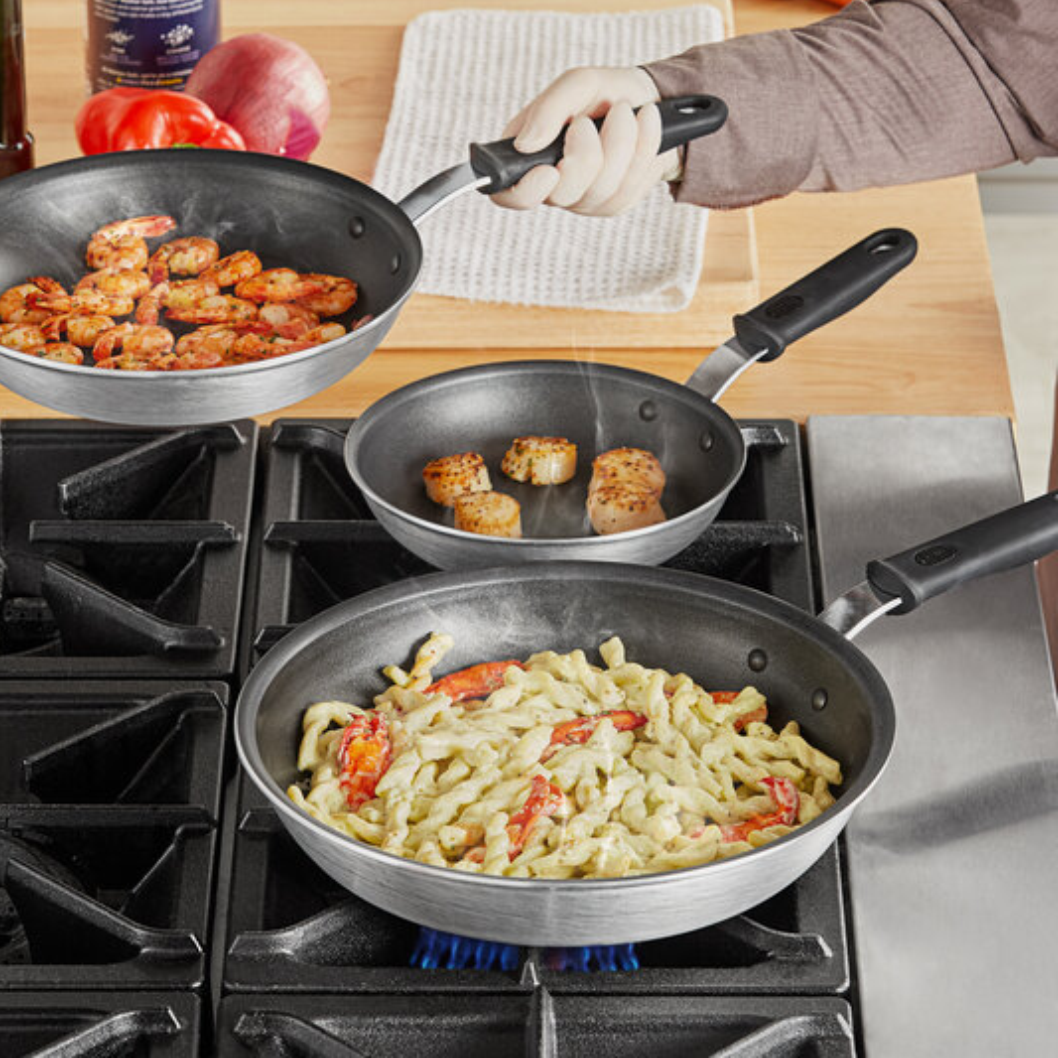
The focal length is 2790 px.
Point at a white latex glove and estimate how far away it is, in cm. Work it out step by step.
Position in the image: (590, 149)
Edge pixels: (499, 203), (660, 96)
Apparent size = sqrt((660 - 499)^2 + (203 - 96)^2) = 193 px
Physical size: about 9.5 cm
Distance from the camera = focal length * physical size / apparent size = 2790 * 9.5 / 193 = 137.3 cm
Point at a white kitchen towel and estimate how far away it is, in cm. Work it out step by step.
Position in the image: (481, 104)
Edge pixels: (453, 12), (616, 306)
Apparent size = sqrt((616 - 453)^2 + (306 - 12)^2) = 336 px
Physical size: about 19.7 cm
Distance from the camera = focal length * physical size / apparent size = 2790 * 19.7 / 336 = 163.6 cm
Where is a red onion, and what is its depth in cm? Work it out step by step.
Position in the image: (264, 92)
Edge pixels: (203, 54), (320, 132)
Apparent size = sqrt((320 - 203)^2 + (132 - 54)^2) = 141 px
Physical size: about 8.0 cm
Distance from the camera = focal length * physical size / apparent size = 2790 * 8.0 / 141 = 158.3 cm
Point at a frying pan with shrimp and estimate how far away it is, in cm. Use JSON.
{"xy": [235, 221], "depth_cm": 142.1}
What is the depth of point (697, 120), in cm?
138.4
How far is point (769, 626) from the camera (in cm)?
122.3
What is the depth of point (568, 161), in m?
1.353
